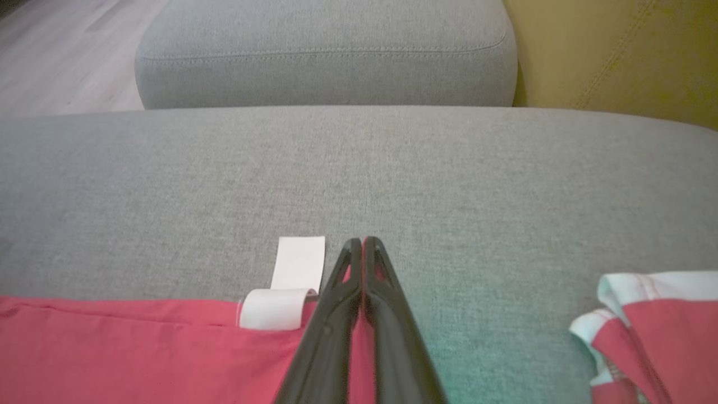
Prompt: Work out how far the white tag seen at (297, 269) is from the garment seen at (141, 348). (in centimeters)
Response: 7.7

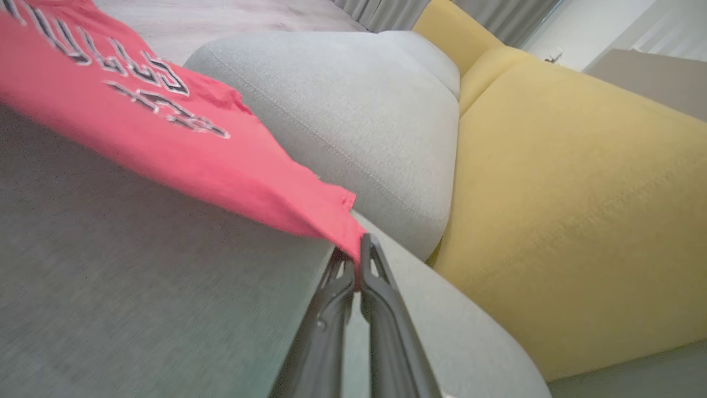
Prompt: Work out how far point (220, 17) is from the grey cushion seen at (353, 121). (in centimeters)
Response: 130.9

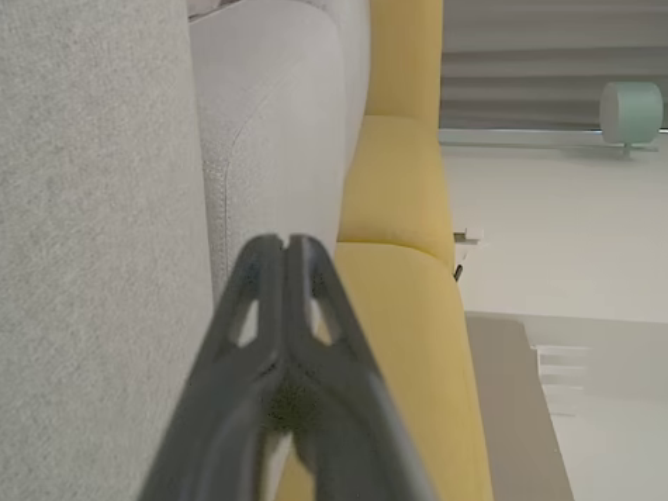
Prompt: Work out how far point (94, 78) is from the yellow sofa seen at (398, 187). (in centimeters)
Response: 189.0

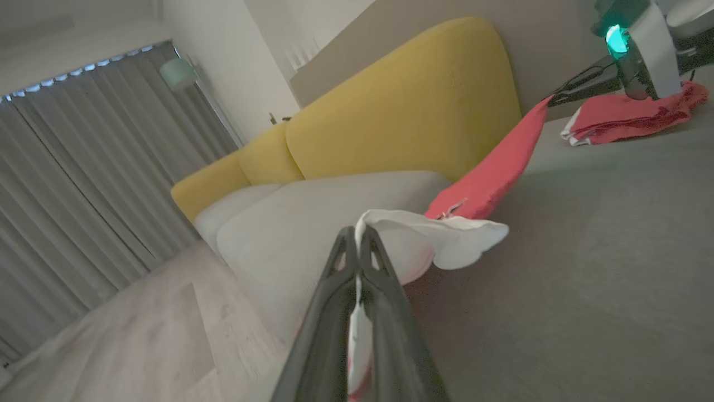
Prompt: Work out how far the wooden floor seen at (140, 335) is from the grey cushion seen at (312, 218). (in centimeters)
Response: 152.3

